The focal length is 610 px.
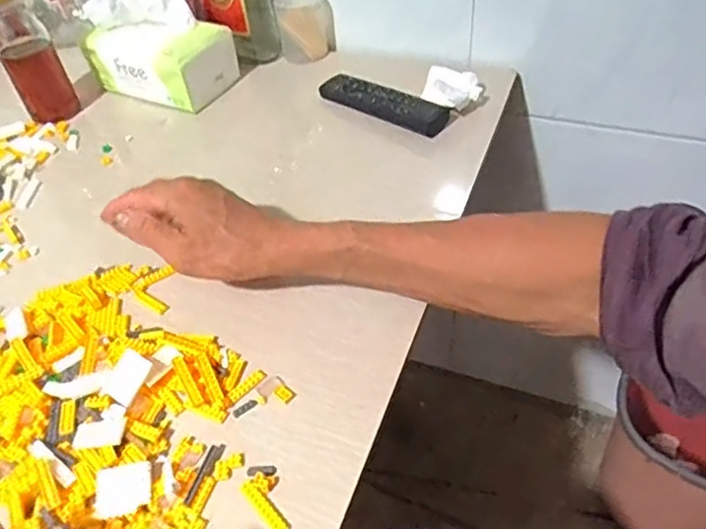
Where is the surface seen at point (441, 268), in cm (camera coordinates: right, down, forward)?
(5.8, 0.3, 40.3)

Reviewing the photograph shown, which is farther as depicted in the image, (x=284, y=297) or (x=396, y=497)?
(x=396, y=497)

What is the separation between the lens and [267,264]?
42.9 cm

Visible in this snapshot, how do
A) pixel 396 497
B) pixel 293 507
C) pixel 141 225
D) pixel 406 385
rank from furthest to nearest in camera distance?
1. pixel 406 385
2. pixel 396 497
3. pixel 141 225
4. pixel 293 507

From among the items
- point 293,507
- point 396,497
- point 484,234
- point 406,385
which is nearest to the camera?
point 293,507

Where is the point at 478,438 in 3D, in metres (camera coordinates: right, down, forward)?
(0.214, 0.297, 1.043)

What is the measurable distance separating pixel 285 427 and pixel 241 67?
48.1 cm

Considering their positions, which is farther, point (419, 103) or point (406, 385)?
point (406, 385)

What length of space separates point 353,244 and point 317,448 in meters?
0.135

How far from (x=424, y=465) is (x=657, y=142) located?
0.603m

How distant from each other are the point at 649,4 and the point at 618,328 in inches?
19.44

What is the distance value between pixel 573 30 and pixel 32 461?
0.695m

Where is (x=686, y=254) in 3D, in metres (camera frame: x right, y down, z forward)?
(0.174, -0.005, 0.319)

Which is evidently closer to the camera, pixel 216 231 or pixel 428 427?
pixel 216 231

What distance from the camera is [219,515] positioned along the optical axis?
0.360 m

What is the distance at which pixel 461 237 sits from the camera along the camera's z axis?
40.1 centimetres

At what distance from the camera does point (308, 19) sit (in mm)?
708

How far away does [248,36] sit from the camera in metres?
0.727

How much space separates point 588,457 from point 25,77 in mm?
974

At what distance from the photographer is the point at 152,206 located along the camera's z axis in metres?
0.453

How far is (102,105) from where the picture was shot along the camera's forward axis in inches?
27.46

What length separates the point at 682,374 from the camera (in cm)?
34.5

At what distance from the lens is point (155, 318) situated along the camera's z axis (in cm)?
47.2
